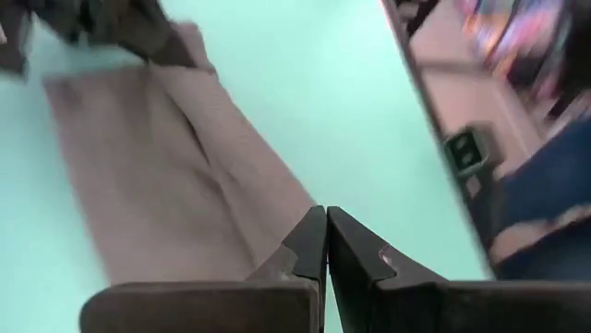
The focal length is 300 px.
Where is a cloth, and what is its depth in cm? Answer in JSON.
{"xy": [196, 202], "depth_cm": 24.3}
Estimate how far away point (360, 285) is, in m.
0.066
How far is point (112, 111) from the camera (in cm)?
25.2
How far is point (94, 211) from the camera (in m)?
0.218
